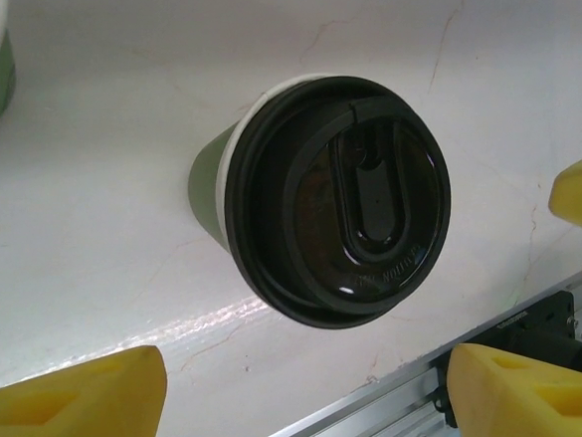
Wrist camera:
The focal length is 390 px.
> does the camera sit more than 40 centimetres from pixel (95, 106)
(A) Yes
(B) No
B
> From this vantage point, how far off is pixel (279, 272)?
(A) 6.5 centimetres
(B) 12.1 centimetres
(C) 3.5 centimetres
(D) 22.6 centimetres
B
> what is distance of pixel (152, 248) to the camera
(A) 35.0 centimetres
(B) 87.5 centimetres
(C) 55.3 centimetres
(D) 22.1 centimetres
D
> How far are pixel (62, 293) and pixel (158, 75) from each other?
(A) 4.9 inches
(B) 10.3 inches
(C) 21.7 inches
A
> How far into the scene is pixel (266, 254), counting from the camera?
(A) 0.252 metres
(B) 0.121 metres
B
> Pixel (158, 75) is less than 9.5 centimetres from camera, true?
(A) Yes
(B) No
B
